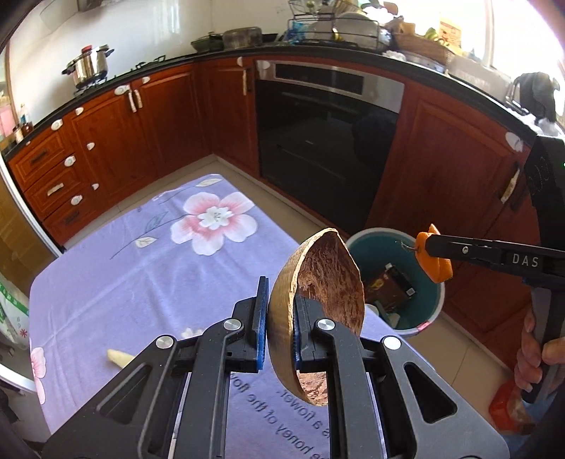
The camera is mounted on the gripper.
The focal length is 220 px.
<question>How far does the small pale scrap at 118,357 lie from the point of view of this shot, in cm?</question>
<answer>18.9 centimeters</answer>
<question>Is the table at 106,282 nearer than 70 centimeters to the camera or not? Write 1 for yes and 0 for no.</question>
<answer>1</answer>
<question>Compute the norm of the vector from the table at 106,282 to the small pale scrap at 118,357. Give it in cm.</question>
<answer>14.7 centimeters</answer>
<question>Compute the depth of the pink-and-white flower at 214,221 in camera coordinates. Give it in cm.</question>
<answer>37.7 centimeters</answer>
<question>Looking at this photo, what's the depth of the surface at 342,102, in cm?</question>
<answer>54.6 centimeters</answer>
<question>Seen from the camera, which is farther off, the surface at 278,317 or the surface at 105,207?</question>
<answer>the surface at 105,207</answer>
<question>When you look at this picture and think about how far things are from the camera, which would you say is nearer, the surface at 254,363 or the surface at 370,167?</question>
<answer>the surface at 254,363</answer>
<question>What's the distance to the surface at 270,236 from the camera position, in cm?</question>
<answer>35.3 centimeters</answer>
